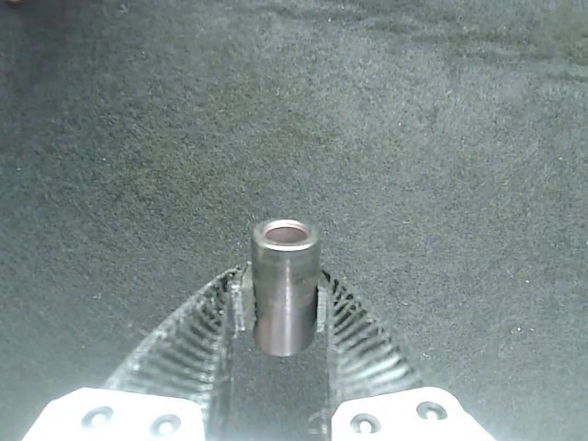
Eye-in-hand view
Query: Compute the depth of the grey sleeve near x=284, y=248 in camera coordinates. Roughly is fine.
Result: Approx. 11 cm.
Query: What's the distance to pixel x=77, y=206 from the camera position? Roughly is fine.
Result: Approx. 17 cm.
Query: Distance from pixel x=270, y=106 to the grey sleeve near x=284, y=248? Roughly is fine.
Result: Approx. 8 cm.
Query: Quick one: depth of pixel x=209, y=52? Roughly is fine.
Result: Approx. 17 cm.
